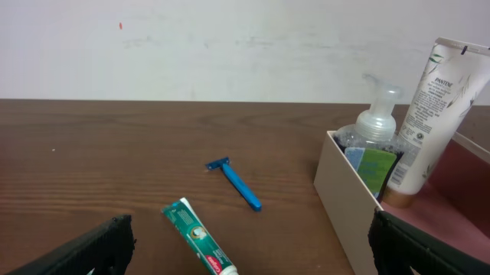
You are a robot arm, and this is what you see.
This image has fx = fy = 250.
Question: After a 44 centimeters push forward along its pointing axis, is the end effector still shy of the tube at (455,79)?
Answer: Nope.

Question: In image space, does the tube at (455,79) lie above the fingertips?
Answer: Yep.

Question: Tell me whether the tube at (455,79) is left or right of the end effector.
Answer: Right.

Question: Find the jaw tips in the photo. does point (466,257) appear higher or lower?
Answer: Lower.

